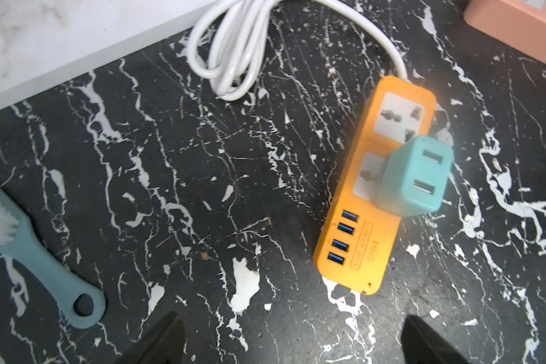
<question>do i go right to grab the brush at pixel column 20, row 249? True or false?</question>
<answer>false</answer>
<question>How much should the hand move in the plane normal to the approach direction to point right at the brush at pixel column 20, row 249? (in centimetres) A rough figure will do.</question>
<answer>left by 22 cm and down by 4 cm</answer>
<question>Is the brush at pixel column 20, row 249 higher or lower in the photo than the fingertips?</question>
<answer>higher</answer>
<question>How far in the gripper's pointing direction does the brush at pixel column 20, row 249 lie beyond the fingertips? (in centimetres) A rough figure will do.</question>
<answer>~10 cm</answer>
